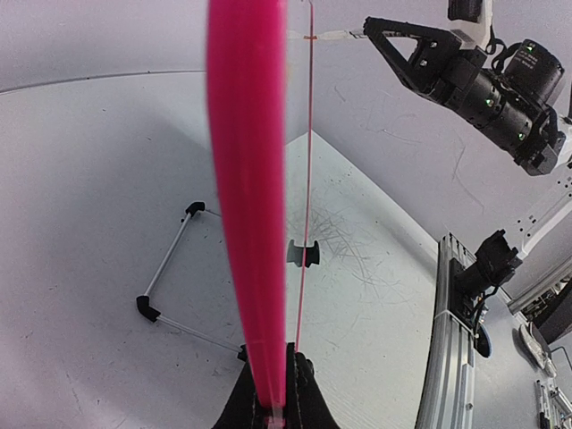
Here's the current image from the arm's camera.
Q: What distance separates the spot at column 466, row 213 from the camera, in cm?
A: 66.2
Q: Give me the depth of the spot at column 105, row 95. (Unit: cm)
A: 41.9
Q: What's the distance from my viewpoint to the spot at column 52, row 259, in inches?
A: 8.5
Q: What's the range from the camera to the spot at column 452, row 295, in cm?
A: 50.4
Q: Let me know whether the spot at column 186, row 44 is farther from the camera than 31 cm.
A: Yep.
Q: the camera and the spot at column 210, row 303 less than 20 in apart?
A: Yep.
